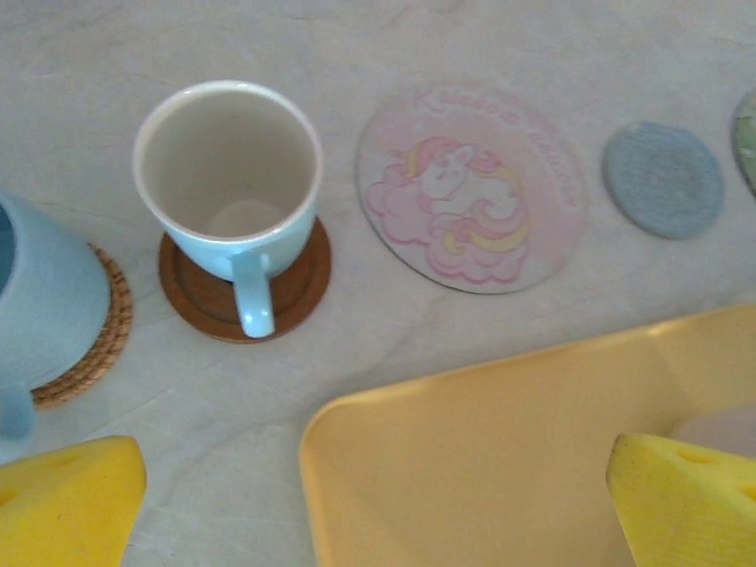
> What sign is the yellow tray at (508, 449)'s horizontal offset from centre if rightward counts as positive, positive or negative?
positive
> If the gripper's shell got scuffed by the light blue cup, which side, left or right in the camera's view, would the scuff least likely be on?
right
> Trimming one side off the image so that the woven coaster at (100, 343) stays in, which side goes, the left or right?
right
